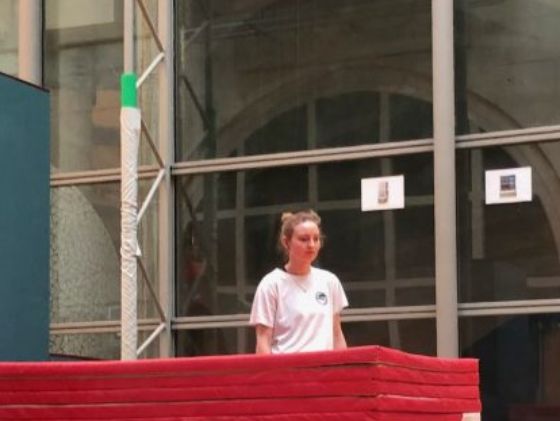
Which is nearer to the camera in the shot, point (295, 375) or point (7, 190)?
point (295, 375)

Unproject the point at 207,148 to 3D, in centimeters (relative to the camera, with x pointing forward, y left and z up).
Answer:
(1133, 55, 47)

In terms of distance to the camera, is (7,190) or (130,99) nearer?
(7,190)

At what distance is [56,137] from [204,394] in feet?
20.3

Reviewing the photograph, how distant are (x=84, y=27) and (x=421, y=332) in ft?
12.1

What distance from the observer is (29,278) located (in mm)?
7406

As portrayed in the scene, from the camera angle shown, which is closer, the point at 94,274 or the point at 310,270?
the point at 310,270

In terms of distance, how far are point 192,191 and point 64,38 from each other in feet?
5.63

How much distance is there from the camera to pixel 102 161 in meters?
11.6

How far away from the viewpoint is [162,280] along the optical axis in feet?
36.7

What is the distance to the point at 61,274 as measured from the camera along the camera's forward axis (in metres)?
11.6

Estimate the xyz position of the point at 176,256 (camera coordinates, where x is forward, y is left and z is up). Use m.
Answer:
(11.27, 0.78, -0.35)

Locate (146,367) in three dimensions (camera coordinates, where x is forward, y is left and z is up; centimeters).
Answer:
(598, 53, -63)

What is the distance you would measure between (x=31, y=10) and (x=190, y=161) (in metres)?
1.85

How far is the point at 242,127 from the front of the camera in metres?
11.2

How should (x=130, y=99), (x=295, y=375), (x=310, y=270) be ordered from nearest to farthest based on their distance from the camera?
(x=295, y=375), (x=310, y=270), (x=130, y=99)

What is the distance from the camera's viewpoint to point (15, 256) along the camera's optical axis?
24.0 feet

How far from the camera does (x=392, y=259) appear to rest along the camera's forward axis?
10550mm

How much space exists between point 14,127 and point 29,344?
3.52 ft

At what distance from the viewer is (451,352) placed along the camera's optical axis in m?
10.1

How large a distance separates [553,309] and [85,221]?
3.73 meters

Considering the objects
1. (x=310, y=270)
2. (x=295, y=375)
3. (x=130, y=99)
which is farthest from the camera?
(x=130, y=99)

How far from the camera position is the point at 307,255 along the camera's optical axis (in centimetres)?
673
